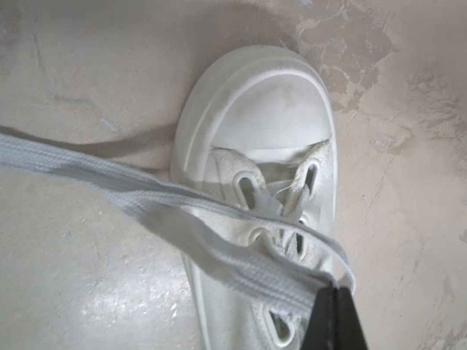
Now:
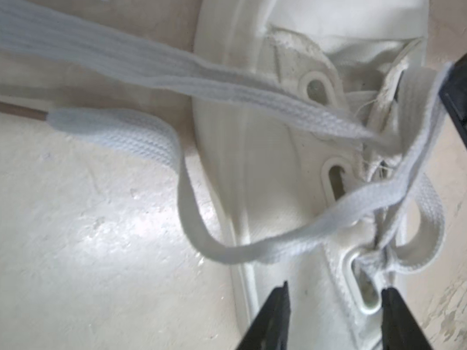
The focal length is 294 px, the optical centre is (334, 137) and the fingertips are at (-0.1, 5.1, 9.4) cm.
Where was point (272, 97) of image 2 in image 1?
[200, 201]
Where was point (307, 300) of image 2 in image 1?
[239, 339]
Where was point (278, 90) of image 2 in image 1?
[203, 197]
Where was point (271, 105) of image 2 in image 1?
[200, 206]
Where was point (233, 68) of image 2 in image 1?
[181, 181]
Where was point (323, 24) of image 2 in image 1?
[247, 142]
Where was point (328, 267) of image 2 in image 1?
[252, 311]
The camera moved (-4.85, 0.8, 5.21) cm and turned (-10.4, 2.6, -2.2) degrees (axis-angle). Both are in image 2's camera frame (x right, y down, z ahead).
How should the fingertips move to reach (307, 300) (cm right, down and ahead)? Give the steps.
Same point in image 1: (239, 339)
Lens distortion: small
With the camera's turn undone = (239, 339) rotated by (10.4, -2.6, 2.2) degrees = (228, 267)
Disparity in x = 228 − 307 = -79 px
Pixels from centre = 228 − 334 = -106 px
Depth = (focal length × move right − pixels from centre × move ahead) ÷ disparity = (294 × (-4.85) − (-106) × 5.21) ÷ (-79) = (-1425.9 − (-552.26)) ÷ (-79) = -873.64 ÷ (-79) = 11.1 cm
Right of the camera ≈ -1.0 cm
Down from the camera ≈ 5.8 cm
Offset = (right, down, depth) − fingertips = (-1.0, 5.8, 11.1) − (-0.1, 5.1, 9.4) = (-0.9, 0.7, 1.7) cm
Between the fingers? maybe
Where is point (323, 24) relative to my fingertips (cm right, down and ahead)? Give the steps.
Same point in image 1: (247, 142)
Lens distortion: small
With the camera's turn undone = (247, 142) rotated by (10.4, -2.6, 2.2) degrees = (232, 84)
Disparity in x = 232 − 323 = -91 px
Pixels from centre = 232 − 334 = -102 px
Depth = (focal length × move right − pixels from centre × move ahead) ÷ disparity = (294 × (-4.85) − (-102) × 5.21) ÷ (-91) = (-1425.9 − (-531.42)) ÷ (-91) = -894.48 ÷ (-91) = 9.8 cm
Right of the camera ≈ -0.4 cm
Down from the camera ≈ -3.6 cm
Offset = (right, down, depth) − fingertips = (-0.4, -3.6, 9.8) − (-0.1, 5.1, 9.4) = (-0.3, -8.7, 0.4) cm
Between the fingers? no
